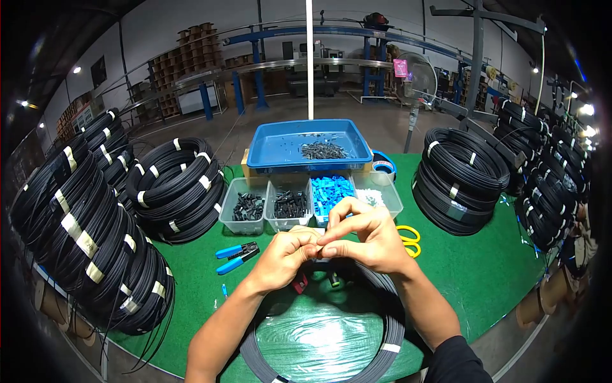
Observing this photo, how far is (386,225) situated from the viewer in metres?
0.217

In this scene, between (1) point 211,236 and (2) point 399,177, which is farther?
(2) point 399,177

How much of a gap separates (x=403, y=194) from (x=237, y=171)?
604 millimetres

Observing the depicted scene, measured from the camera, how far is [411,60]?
980 millimetres

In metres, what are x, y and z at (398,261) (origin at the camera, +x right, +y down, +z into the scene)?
(0.114, 0.082, 0.206)

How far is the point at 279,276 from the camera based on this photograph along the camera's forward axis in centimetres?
24.0

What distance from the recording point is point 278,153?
23.89 inches

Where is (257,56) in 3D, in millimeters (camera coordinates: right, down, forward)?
(-970, -2819, 3240)

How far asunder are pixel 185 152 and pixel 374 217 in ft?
2.047

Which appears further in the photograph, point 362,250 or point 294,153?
point 294,153

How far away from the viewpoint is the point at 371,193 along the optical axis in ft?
1.927

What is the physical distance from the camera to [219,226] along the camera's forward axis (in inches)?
20.52

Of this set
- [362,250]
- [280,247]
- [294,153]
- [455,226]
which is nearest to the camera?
[362,250]

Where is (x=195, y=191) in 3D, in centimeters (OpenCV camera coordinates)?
(-28.0, -0.4, 45.1)

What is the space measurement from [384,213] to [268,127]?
59.3cm

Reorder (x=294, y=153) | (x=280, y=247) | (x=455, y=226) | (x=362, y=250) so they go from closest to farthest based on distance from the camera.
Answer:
1. (x=362, y=250)
2. (x=280, y=247)
3. (x=455, y=226)
4. (x=294, y=153)

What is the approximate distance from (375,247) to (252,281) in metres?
0.164

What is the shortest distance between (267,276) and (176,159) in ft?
1.808

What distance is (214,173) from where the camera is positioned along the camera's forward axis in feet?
1.677

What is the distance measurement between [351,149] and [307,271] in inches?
16.09

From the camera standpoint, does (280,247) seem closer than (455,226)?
Yes

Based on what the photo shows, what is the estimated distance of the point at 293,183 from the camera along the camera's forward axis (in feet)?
1.906

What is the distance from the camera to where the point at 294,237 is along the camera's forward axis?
269 millimetres
